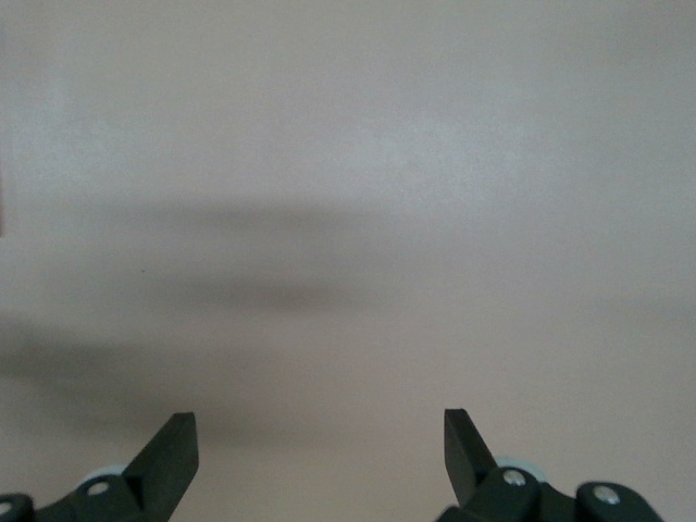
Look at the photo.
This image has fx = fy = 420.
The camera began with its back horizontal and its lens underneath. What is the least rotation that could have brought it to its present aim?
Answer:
Roughly 10 deg.
